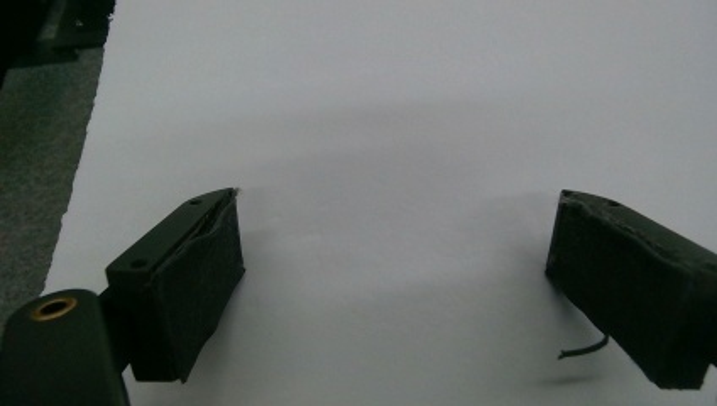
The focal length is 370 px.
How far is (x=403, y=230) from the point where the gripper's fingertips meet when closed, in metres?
0.027

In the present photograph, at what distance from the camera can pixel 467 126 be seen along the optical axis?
15.8 cm

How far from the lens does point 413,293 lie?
0.129 metres

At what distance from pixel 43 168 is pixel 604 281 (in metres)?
1.075

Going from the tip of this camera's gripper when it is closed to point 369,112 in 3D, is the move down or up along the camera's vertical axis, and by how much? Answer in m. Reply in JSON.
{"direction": "up", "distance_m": 0.047}

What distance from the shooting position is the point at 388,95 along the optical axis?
0.539 ft

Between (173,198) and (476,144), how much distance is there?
124mm

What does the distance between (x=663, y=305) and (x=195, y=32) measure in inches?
8.17

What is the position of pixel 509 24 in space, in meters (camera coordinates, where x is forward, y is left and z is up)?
(0.182, -0.075, 0.089)

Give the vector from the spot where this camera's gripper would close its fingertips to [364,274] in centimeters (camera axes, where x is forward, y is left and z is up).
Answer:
(1.9, 0.8, -1.8)

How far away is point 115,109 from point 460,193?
0.508 feet

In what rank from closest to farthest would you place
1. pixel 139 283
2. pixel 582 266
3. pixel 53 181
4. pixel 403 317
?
pixel 139 283
pixel 582 266
pixel 403 317
pixel 53 181

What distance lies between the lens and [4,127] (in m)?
0.874

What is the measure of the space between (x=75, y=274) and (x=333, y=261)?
0.094 metres

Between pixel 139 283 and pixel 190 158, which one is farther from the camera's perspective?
pixel 190 158

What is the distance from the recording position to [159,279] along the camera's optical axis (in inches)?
2.68

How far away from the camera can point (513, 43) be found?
6.98 inches

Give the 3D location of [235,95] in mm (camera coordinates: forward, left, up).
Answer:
(166, 56, 49)

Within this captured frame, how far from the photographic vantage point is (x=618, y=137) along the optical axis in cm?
15.5

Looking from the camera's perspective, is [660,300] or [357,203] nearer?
[660,300]

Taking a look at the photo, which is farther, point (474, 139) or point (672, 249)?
point (474, 139)

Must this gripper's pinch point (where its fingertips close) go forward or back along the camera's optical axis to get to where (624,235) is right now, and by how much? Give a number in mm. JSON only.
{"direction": "back", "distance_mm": 37}

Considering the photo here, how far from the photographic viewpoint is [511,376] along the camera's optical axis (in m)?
0.117

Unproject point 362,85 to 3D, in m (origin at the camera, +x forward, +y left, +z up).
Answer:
(0.167, -0.002, 0.054)

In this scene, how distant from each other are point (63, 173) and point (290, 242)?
93.7cm

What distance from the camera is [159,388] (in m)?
0.096

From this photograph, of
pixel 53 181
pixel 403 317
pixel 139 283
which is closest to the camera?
pixel 139 283
